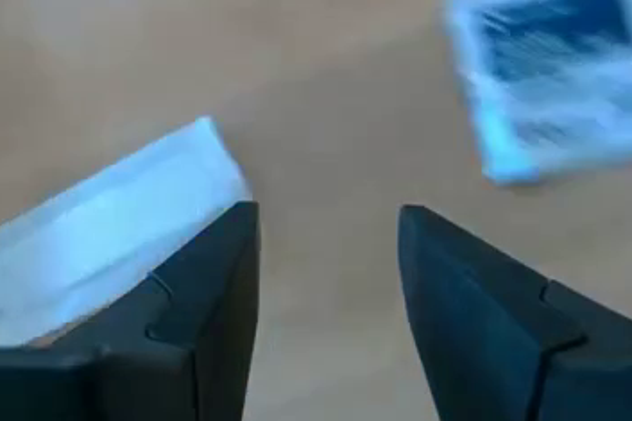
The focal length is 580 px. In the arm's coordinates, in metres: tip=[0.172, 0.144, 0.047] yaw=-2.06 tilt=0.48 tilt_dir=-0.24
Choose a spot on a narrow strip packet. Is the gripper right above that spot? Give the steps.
Narrow strip packet: at (106, 231)
Where the gripper would land: (349, 222)
Gap right in the image: about -0.081 m
Gap up in the image: about -0.003 m
Image right, in the arm's axes = (cos(yaw), sin(yaw)) = (cos(-2.06), sin(-2.06)) = (-0.470, -0.883)
Image up, in the arm's axes = (-sin(yaw), cos(yaw)) = (0.883, -0.470)
Move = gap right * image right + gap up * image up = -0.081 * (-0.470, -0.883) + (-0.003) * (0.883, -0.470) = (0.035, 0.073) m
New position = tip + move = (0.172, 0.144) + (0.035, 0.073) = (0.207, 0.217) m
Length of the move = sqrt(0.035^2 + 0.073^2) = 0.081 m
Lined up (within 0.02 m)? 0.081 >= 0.02, so no
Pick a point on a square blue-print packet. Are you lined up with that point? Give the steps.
Square blue-print packet: at (564, 90)
Where the gripper would land: (349, 222)
Gap right in the image: about 0.063 m
Gap up in the image: about 0.038 m
Image right, in the arm's axes = (cos(yaw), sin(yaw)) = (cos(-2.06), sin(-2.06)) = (-0.470, -0.883)
Image up, in the arm's axes = (-sin(yaw), cos(yaw)) = (0.883, -0.470)
Move = gap right * image right + gap up * image up = 0.063 * (-0.470, -0.883) + 0.038 * (0.883, -0.470) = (0.004, -0.073) m
New position = tip + move = (0.172, 0.144) + (0.004, -0.073) = (0.176, 0.071) m
Length of the move = sqrt(0.004^2 + (-0.073)^2) = 0.073 m
Lined up (within 0.02 m)? 0.073 >= 0.02, so no
